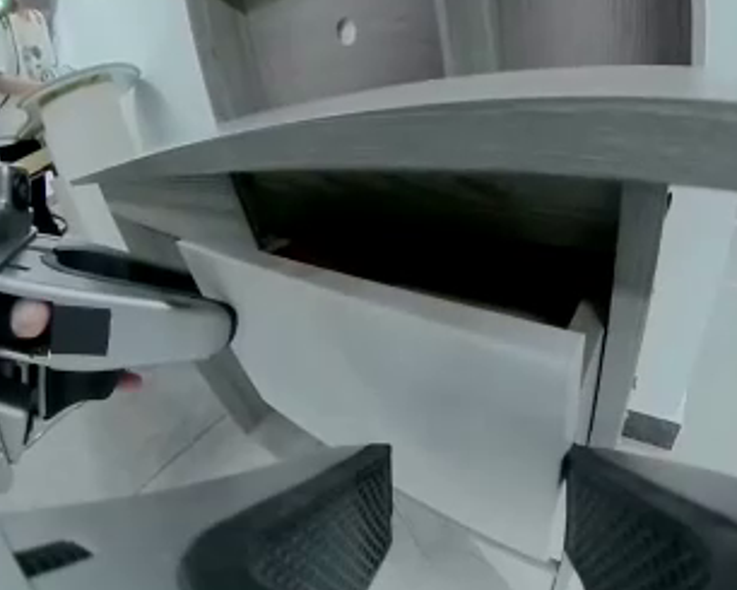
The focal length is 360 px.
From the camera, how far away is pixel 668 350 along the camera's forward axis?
47.4cm

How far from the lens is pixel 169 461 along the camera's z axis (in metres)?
0.94

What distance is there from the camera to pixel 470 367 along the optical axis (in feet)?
0.30

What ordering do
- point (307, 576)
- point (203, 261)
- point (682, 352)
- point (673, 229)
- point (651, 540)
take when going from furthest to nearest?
1. point (682, 352)
2. point (673, 229)
3. point (203, 261)
4. point (307, 576)
5. point (651, 540)

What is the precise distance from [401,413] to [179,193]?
0.844 ft

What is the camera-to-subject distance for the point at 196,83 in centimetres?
106.4

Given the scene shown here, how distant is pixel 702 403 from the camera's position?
587 mm

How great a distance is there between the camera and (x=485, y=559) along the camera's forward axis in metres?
0.53

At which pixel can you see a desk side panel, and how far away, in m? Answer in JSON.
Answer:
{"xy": [629, 309], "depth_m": 0.085}

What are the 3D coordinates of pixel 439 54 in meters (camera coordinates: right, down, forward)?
(0.089, -0.358, 0.470)

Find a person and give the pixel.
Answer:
(15,44)

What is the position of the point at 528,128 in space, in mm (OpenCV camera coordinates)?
(21, -23, 43)

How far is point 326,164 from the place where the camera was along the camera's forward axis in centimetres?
7.5

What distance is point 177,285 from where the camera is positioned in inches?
8.12

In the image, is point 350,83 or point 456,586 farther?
point 350,83

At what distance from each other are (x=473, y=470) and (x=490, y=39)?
485mm

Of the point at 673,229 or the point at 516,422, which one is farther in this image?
the point at 673,229

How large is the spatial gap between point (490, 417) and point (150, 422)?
3.445 ft

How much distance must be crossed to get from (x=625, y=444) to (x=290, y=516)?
0.81 meters
